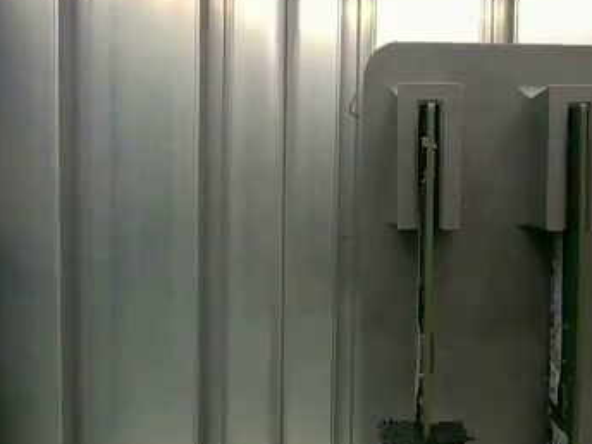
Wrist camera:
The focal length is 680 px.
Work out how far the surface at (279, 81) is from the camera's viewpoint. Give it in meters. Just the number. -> 0.195
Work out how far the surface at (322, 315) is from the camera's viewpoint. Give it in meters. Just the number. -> 0.197
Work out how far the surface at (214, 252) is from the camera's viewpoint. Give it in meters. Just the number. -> 0.201
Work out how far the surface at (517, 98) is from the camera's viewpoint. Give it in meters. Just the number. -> 0.178
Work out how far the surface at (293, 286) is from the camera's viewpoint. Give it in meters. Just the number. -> 0.197
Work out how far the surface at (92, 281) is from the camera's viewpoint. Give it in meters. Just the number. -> 0.205
